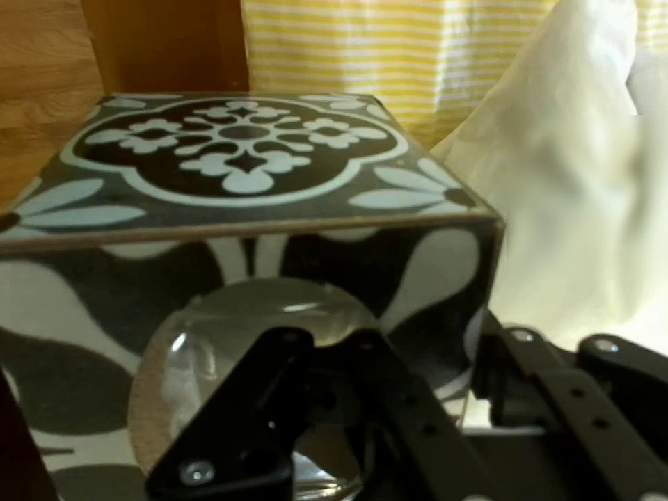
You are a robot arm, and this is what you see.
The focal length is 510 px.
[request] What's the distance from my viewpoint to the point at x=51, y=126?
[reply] around 109.6 cm
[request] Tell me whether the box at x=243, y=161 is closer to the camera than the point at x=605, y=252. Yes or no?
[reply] yes
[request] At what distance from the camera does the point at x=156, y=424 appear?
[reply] around 13.5 cm
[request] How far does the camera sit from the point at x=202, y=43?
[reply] around 23.1 cm
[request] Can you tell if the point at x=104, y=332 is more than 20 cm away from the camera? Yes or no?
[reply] no
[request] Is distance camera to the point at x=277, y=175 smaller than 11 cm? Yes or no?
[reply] no
